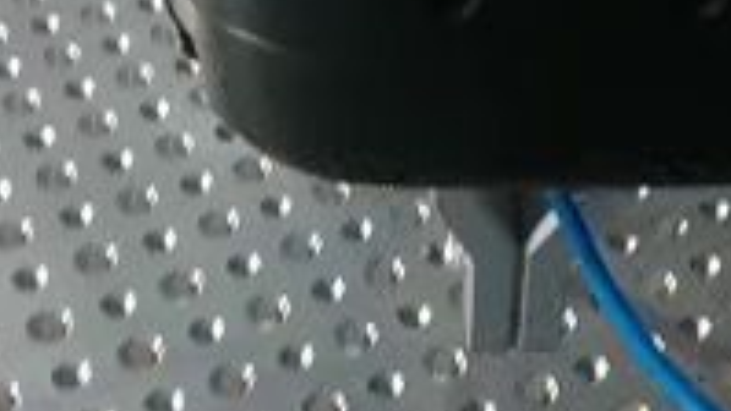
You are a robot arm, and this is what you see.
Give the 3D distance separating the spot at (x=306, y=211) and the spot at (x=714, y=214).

approx. 3.9 inches

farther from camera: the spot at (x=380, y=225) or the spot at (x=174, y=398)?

the spot at (x=380, y=225)

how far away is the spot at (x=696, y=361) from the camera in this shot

approx. 9.4 inches

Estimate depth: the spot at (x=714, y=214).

approx. 10.7 inches

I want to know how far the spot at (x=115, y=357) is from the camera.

approx. 9.0 inches

